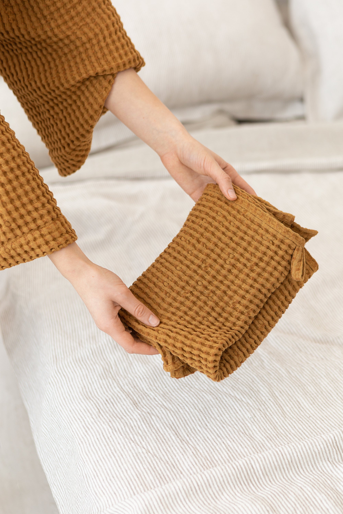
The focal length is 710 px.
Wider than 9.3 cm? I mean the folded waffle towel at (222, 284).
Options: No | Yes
Yes

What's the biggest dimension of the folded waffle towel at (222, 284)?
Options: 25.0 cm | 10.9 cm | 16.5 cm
25.0 cm

